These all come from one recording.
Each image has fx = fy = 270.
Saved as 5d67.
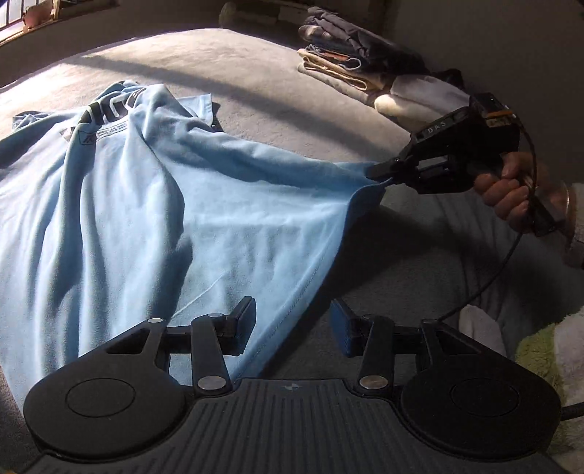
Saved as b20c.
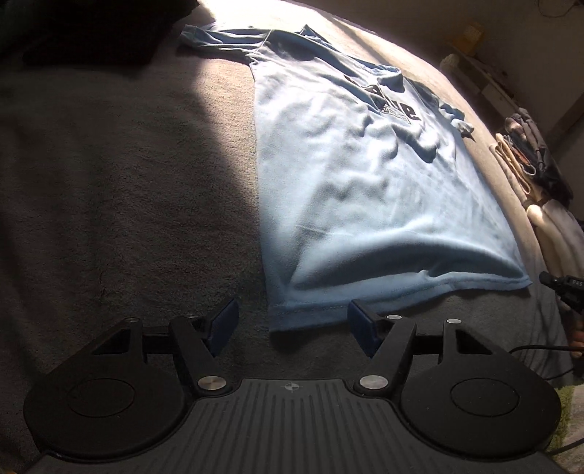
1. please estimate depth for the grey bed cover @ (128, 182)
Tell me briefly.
Somewhere near 7.0 inches.
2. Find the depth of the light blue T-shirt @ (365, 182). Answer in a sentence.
I'd say 10.9 inches.
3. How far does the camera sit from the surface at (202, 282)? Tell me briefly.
Roughly 6.7 inches from the viewpoint.
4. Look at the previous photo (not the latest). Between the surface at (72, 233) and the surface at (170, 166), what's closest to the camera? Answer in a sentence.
I'd say the surface at (72, 233).
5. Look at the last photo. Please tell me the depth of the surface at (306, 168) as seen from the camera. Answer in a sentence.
I'd say 10.0 inches.
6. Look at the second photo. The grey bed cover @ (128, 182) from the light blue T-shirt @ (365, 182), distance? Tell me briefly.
About 8.8 inches.
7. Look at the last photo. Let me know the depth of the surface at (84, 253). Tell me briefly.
About 5.6 inches from the camera.
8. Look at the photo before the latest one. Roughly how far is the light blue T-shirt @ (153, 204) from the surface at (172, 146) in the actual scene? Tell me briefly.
roughly 2.9 inches
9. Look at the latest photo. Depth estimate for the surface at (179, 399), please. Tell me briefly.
Depth: 2.1 inches.
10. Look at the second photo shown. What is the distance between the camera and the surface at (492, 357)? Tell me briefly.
Roughly 2.4 inches.
